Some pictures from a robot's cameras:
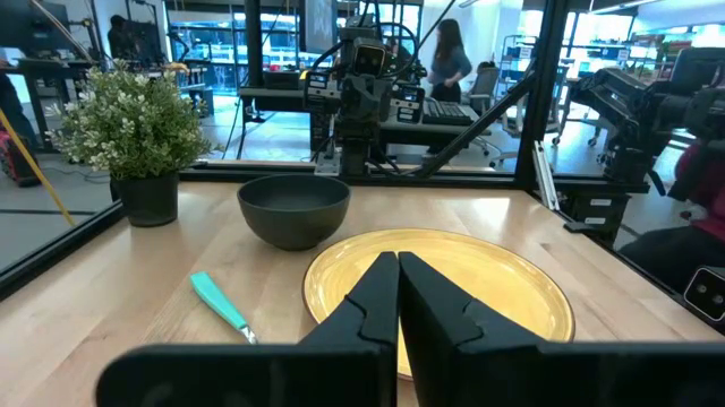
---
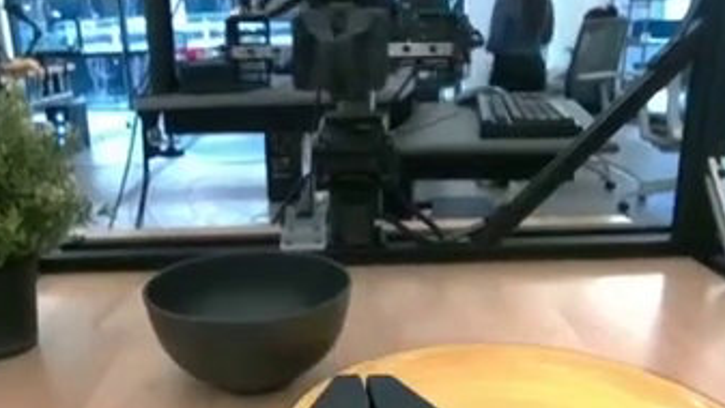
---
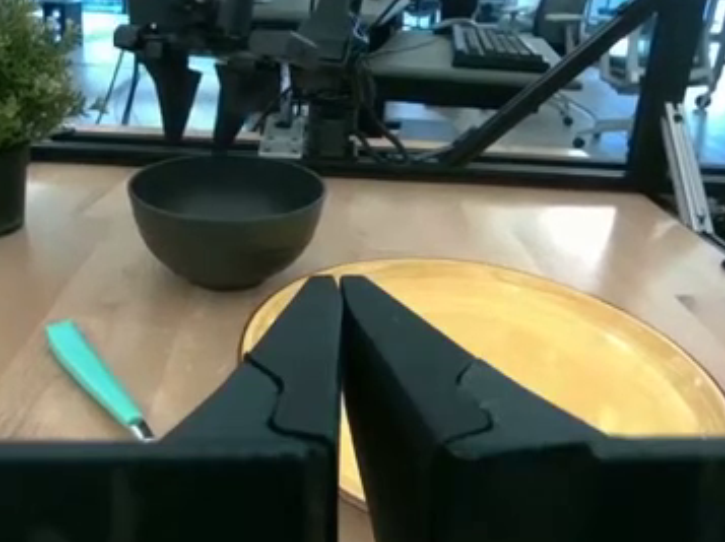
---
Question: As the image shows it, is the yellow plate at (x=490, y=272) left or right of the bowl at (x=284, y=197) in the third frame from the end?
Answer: right

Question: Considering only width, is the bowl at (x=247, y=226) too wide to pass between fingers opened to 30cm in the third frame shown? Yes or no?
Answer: no

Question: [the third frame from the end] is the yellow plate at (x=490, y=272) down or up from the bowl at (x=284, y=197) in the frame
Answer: down

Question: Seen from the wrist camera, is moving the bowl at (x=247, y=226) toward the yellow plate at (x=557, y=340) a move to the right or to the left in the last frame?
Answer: right

